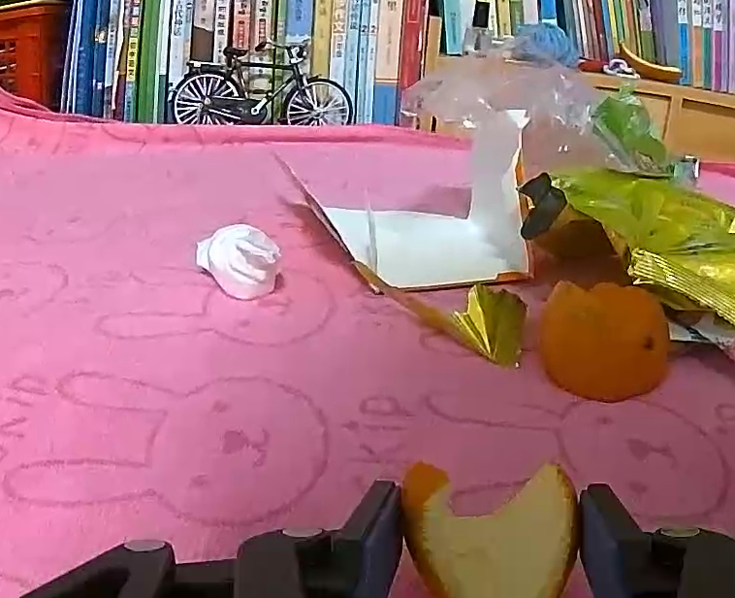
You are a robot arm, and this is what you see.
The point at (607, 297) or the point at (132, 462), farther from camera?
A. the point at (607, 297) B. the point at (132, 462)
A
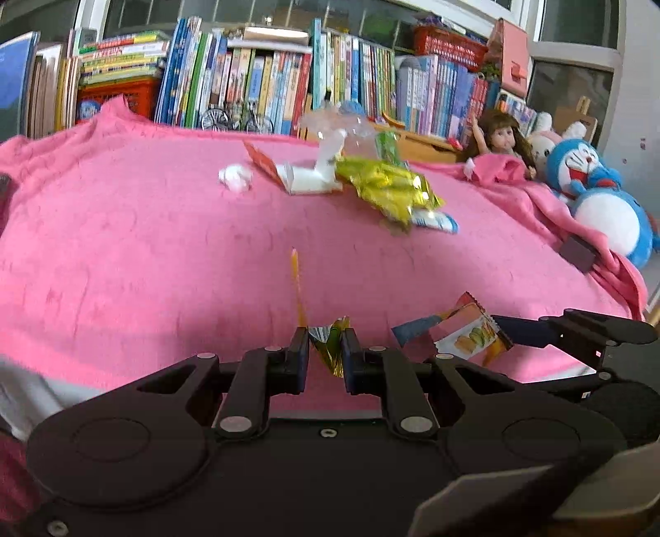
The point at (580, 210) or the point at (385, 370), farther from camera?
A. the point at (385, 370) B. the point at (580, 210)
B
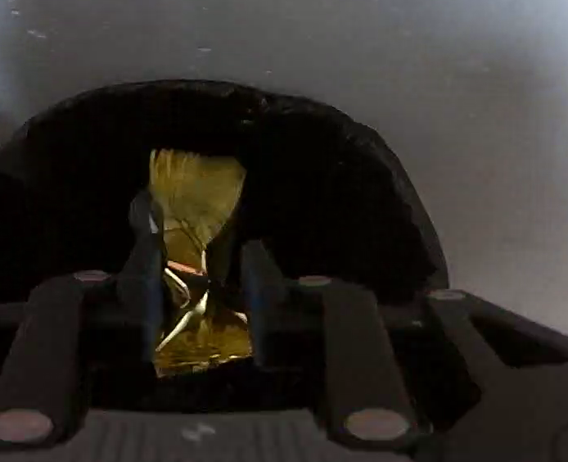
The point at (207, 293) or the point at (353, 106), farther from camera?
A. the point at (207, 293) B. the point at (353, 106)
B
